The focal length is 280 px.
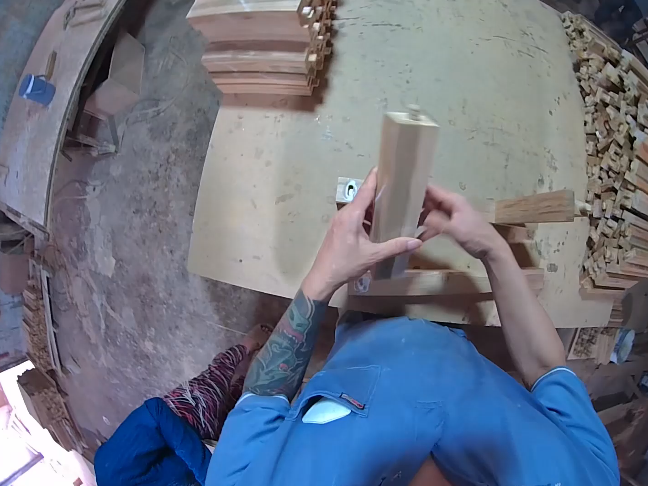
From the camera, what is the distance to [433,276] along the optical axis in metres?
0.507

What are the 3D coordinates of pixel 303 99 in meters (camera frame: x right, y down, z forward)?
(-0.047, -0.307, 0.548)

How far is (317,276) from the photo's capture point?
0.332m

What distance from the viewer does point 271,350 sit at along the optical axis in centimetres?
35.3

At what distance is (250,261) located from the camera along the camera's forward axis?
58.1 centimetres

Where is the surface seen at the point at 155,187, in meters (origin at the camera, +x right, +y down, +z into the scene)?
(-1.035, -0.320, 1.464)

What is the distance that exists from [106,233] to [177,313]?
0.802 metres

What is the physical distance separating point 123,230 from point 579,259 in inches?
87.64

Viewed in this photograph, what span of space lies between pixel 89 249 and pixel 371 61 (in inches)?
84.53

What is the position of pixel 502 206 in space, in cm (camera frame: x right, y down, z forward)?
(34.3, -6.6, 45.9)

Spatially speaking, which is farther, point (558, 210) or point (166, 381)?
point (166, 381)

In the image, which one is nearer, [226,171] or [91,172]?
[226,171]

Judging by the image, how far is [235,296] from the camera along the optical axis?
146.5 centimetres

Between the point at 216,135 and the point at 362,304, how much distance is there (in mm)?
486

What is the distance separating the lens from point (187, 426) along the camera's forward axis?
53.4 centimetres

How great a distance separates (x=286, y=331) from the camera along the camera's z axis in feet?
1.133

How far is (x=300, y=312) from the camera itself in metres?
0.338

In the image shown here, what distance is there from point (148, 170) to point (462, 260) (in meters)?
1.721

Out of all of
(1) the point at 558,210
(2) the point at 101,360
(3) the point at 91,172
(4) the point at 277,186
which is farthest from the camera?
(2) the point at 101,360

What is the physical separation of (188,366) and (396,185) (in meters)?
1.845

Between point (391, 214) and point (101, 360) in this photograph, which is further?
point (101, 360)

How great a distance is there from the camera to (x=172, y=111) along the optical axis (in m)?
1.409

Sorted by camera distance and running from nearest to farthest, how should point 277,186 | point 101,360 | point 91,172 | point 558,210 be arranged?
point 558,210, point 277,186, point 91,172, point 101,360
